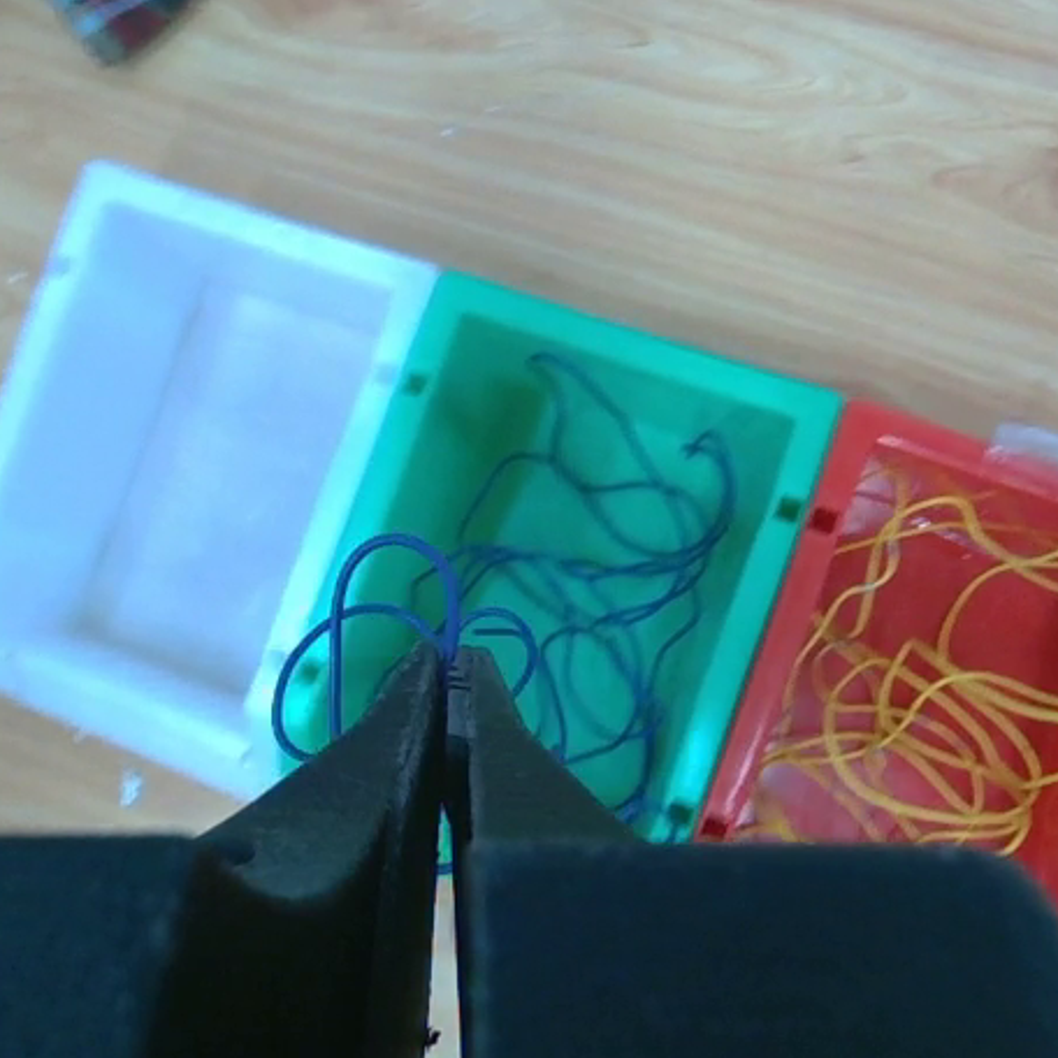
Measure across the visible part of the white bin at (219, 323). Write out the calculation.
True span ~ 18.5 cm
Edge pixels: (86, 731), (252, 209)
Span in the image = sqrt((252 - 86)**2 + (731 - 209)**2) = 548 px
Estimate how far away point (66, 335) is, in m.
0.315
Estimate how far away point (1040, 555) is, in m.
0.297
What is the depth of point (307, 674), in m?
0.290
